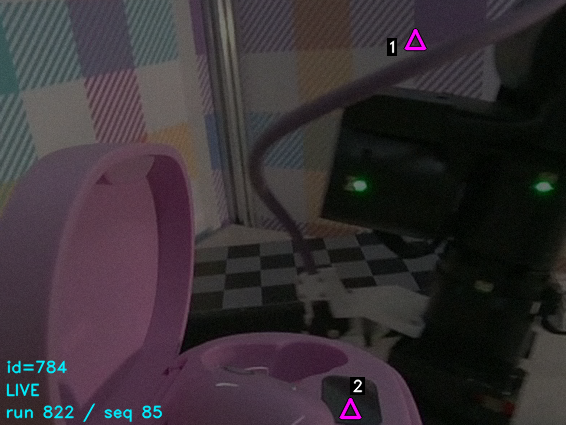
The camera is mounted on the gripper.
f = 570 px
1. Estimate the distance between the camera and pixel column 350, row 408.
7.9 cm.
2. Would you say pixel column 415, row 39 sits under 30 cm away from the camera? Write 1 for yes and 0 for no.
0
